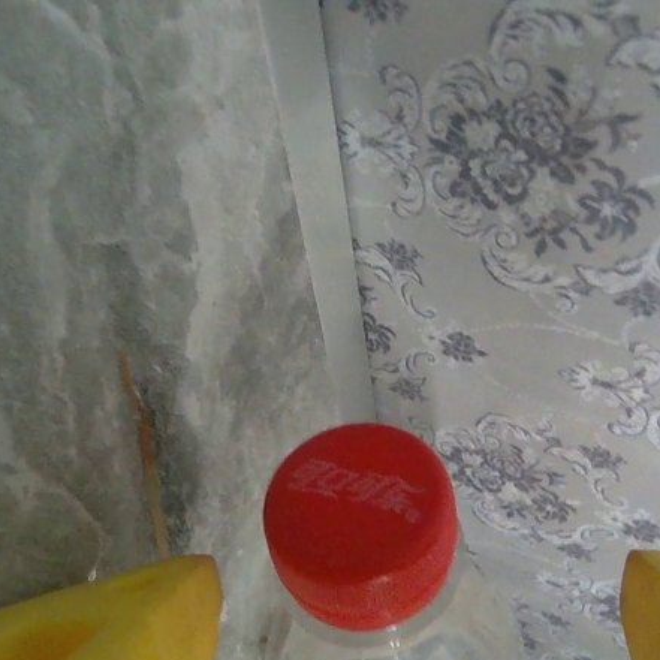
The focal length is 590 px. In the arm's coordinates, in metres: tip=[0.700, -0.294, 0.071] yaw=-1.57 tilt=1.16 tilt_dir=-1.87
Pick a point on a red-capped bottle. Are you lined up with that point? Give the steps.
Red-capped bottle: pixel (392, 629)
Spot straight below the gripper: (413, 581)
Gap right in the image ~ -0.007 m
Gap up in the image ~ -0.004 m
Image right, in the arm's axes = (cos(yaw), sin(yaw)) = (cos(-1.57), sin(-1.57)) = (0.001, -1.000)
Image up, in the arm's axes = (-sin(yaw), cos(yaw)) = (1.000, 0.001)
Move = gap right * image right + gap up * image up = -0.007 * (0.001, -1.000) + (-0.004) * (1.000, 0.001) = (-0.004, 0.007) m
New position = tip + move = (0.700, -0.294) + (-0.004, 0.007) = (0.696, -0.287) m
Length of the move = sqrt((-0.004)**2 + 0.007**2) = 0.008 m
Lined up (within 0.02 m)? 0.008 < 0.02, so yes
